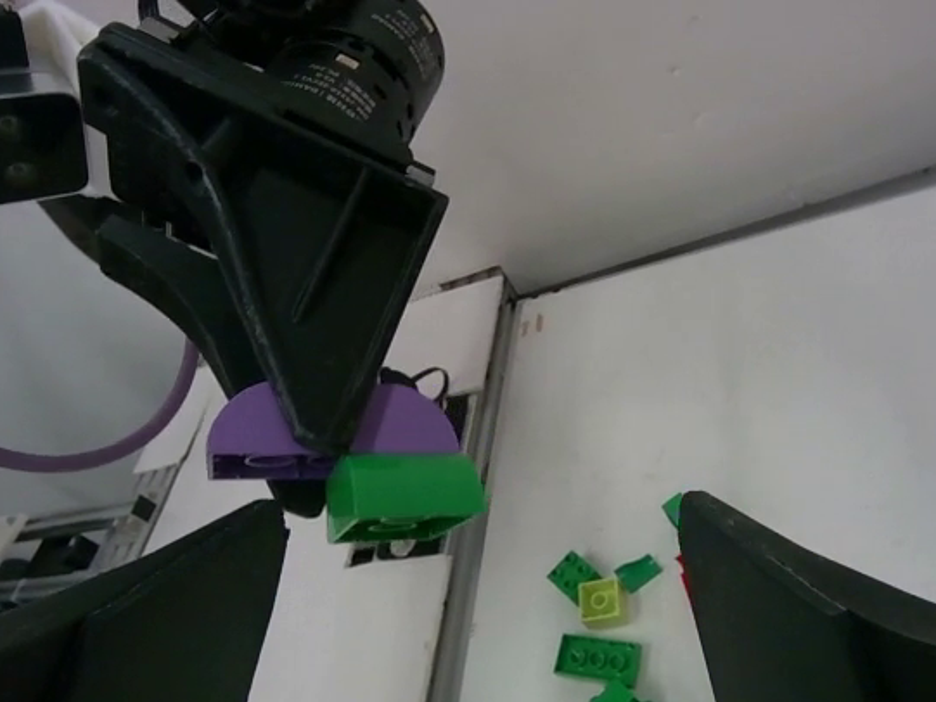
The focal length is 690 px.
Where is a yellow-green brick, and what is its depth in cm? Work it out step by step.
Location: (602, 600)
Edges: (601, 580), (604, 628)
Size in pixels = √((604 − 601)² + (628 − 580)²) = 48 px
Actual size ≈ 3.7 cm
Distance = focal length × actual size ÷ size in pixels = 690 × 3.7 ÷ 48 = 53.2 cm
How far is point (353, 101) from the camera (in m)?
0.22
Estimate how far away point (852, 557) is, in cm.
48.3
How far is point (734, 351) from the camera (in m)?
0.64
